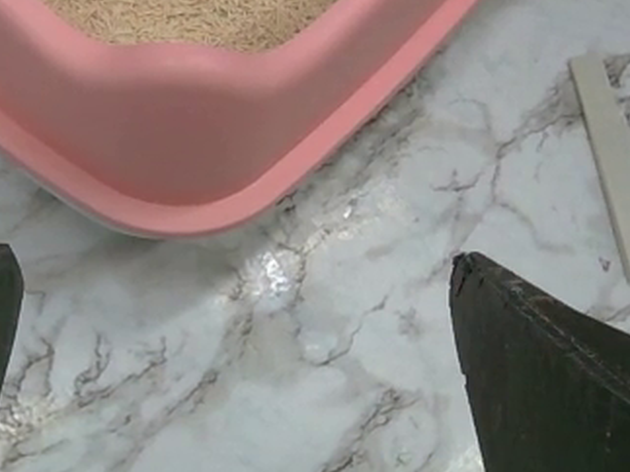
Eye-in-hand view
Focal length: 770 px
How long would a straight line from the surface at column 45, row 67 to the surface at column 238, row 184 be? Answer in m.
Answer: Roughly 0.094 meters.
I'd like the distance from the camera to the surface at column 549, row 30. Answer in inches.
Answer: Roughly 20.0 inches.
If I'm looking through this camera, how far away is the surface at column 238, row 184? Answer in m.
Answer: Roughly 0.324 meters.
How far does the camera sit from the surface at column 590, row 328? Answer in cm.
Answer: Roughly 10.8 centimeters.
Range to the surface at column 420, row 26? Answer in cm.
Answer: Roughly 37.8 centimeters.
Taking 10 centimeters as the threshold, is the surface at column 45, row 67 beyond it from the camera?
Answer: Yep.
